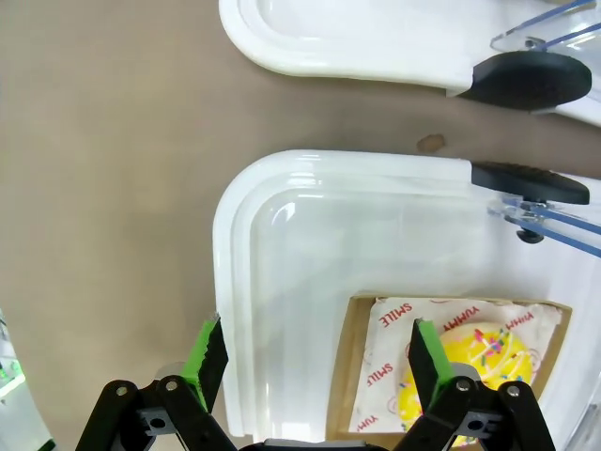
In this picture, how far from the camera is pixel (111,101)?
~17.8 centimetres.

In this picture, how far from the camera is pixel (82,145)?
~18.5 centimetres.

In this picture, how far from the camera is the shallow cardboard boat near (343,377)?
~20.0 centimetres.

